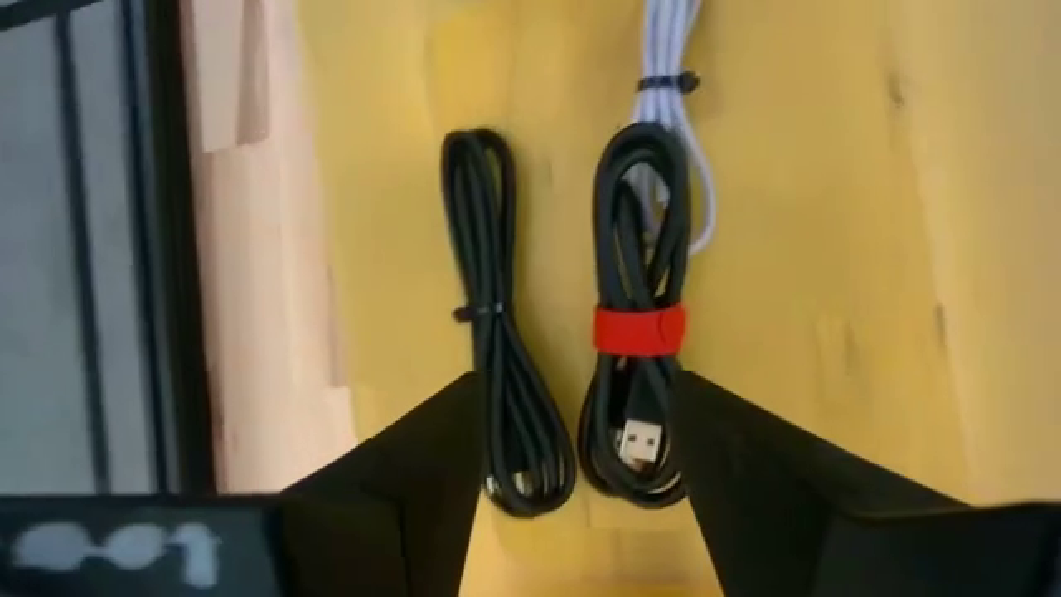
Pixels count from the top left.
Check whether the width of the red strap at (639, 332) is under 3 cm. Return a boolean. True
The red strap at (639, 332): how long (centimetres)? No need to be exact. 3 cm
